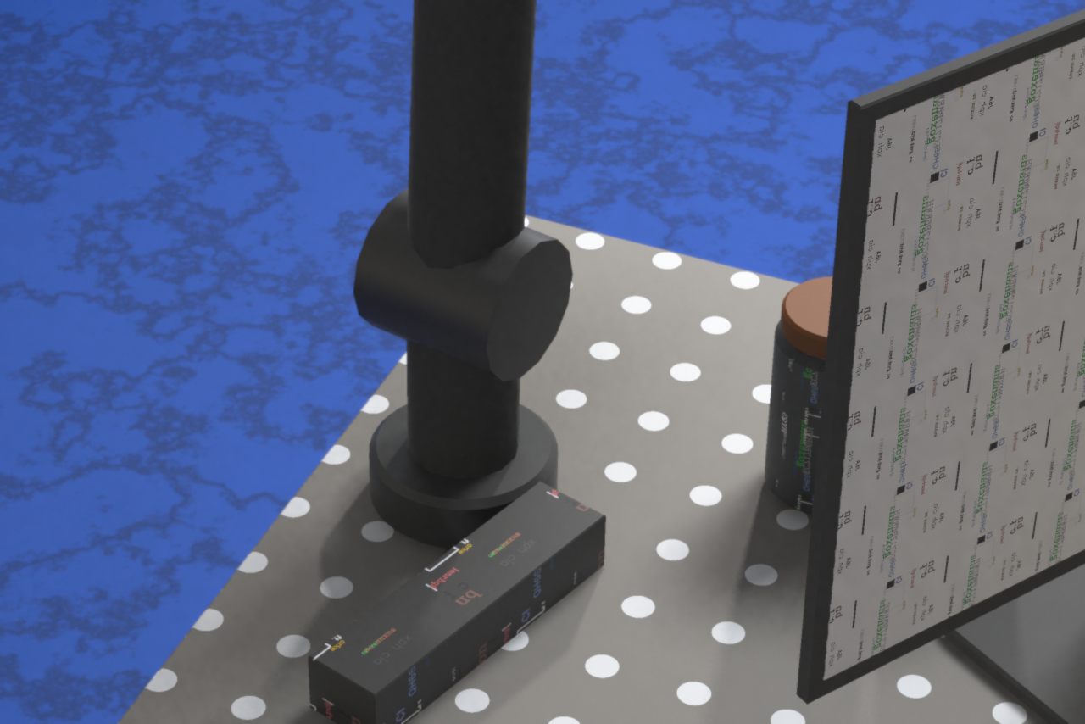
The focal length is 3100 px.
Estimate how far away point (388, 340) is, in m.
2.98
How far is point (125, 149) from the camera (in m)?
3.24
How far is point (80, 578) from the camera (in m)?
2.69
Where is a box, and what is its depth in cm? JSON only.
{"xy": [458, 610], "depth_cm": 159.4}
